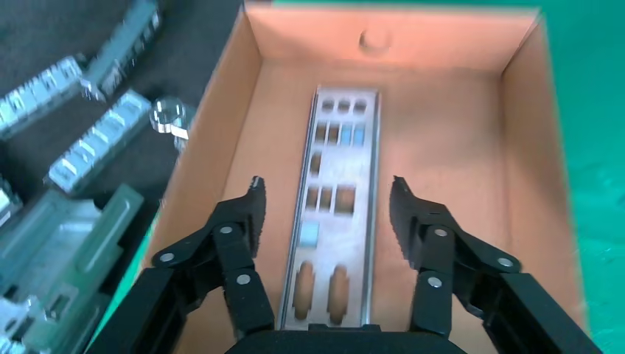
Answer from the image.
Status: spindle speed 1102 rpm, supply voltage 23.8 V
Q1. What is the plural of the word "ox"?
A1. Oxen

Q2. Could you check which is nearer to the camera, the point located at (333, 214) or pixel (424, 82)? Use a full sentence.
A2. From the camera's viewpoint, the closer of the point located at (333, 214) and pixel (424, 82) is the point located at (333, 214).

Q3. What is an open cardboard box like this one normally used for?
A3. It is normally used for holding, storing or shipping items.

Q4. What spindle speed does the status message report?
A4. 1102 rpm

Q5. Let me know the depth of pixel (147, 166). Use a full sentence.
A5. From the viewpoint of this photo, pixel (147, 166) is 316 millimeters away.

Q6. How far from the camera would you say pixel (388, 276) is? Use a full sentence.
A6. The photo places pixel (388, 276) at a depth of 221 millimeters.

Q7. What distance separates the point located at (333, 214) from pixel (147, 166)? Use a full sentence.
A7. Between the point located at (333, 214) and pixel (147, 166), the distance is 198 millimeters.

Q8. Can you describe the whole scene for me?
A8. A black two-fingered gripper is reaching over an open brown cardboard box with a long, flat metal piece full of cutouts inside it. To the left, several more metallic or pale parts lie on a dark surface. A bright green surface is visible around the box.

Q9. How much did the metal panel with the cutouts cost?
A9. The photo doesn't show a price, so I can't tell how much it cost.

